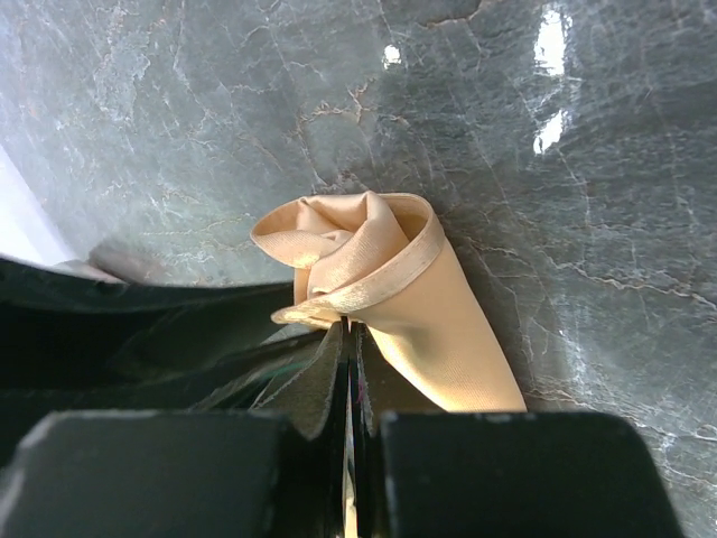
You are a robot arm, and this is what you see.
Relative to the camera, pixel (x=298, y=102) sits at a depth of 6.0 in.
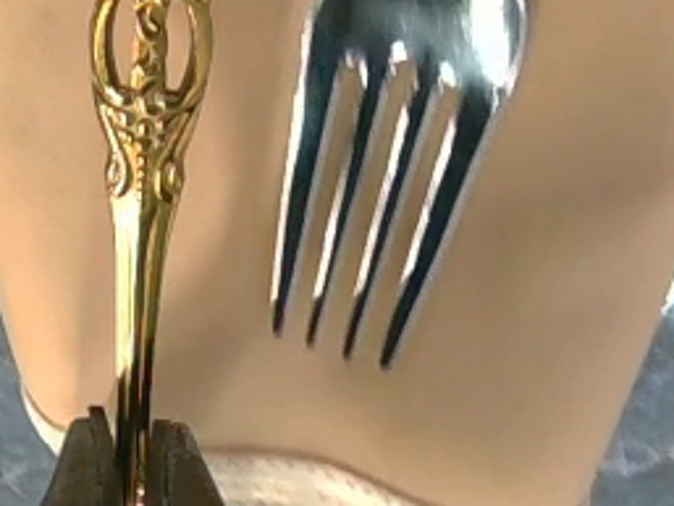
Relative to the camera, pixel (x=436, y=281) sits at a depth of 5.2 in.
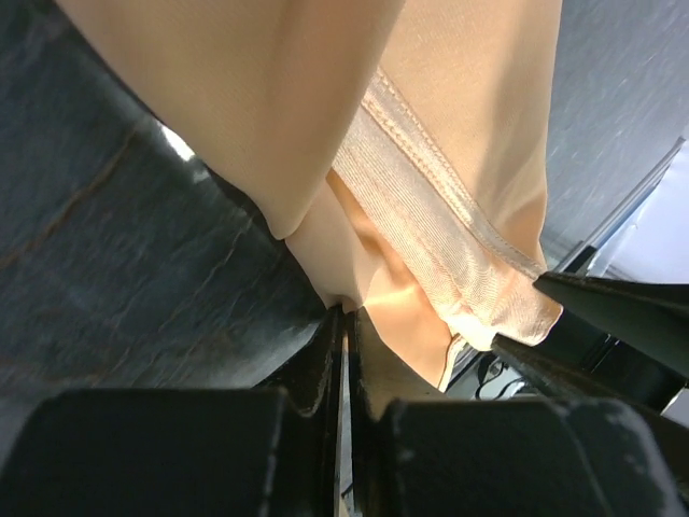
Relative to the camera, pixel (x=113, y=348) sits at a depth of 3.6 in.
